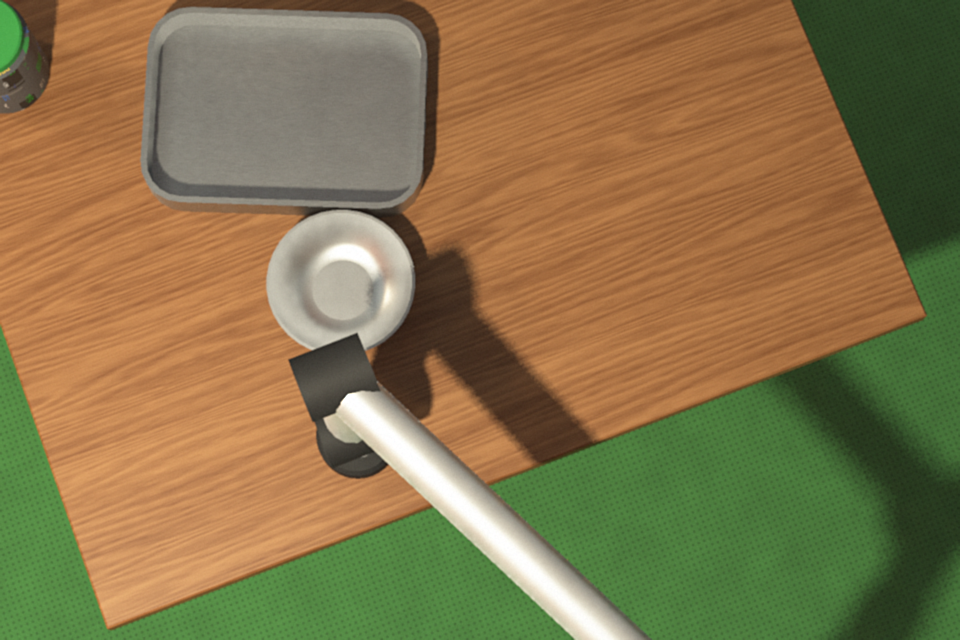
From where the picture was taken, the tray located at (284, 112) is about 2.36 m away.
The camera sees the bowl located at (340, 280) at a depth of 2.33 m.
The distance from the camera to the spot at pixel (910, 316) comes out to 2.32 m.
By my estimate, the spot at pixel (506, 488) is 2.98 m from the camera.
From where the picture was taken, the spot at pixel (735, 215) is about 2.34 m away.
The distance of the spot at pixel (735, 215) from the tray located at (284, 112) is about 0.48 m.
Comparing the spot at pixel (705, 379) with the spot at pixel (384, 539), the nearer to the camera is the spot at pixel (705, 379).
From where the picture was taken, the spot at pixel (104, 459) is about 2.29 m away.
